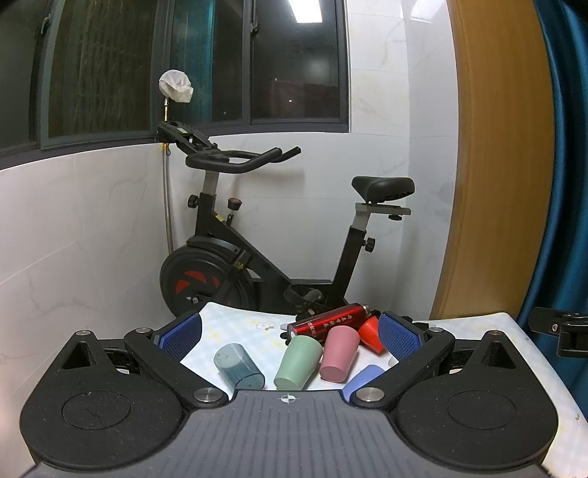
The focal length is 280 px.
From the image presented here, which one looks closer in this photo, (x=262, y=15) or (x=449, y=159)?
(x=449, y=159)

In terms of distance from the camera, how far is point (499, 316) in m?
0.620

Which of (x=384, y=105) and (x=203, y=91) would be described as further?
(x=203, y=91)

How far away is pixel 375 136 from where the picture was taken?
1073 mm

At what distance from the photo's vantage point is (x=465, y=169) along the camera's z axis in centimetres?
52.7

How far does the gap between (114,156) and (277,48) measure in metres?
0.907

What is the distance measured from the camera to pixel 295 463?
0.039 m

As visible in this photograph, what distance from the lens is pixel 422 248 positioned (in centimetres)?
88.9

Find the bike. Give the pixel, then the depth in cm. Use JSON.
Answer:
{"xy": [256, 260], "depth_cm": 108.6}

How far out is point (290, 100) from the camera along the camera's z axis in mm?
1170

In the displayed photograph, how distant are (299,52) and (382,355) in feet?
4.241

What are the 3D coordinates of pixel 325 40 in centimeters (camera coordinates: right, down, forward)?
(16.4, -98.9, 101.9)

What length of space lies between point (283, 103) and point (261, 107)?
11.0 cm

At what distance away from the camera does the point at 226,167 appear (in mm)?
744

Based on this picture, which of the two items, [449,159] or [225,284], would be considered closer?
[449,159]

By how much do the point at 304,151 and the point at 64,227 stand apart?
101.5cm

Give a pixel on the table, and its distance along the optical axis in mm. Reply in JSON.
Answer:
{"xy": [235, 324], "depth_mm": 681}

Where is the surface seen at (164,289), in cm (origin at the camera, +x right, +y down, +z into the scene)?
(-62.1, 20.3, 123.3)

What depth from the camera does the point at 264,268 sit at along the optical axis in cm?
108.9

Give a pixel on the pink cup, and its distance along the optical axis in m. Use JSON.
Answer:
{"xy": [338, 355], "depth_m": 0.480}
